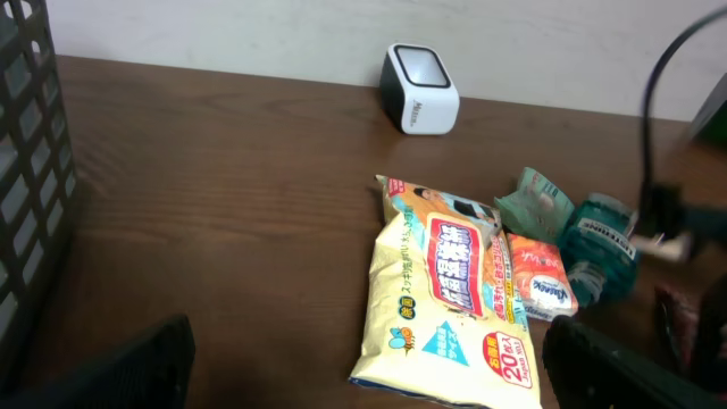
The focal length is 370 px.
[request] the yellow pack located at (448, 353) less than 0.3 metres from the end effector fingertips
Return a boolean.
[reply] true
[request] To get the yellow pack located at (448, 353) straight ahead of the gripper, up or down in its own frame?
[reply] down
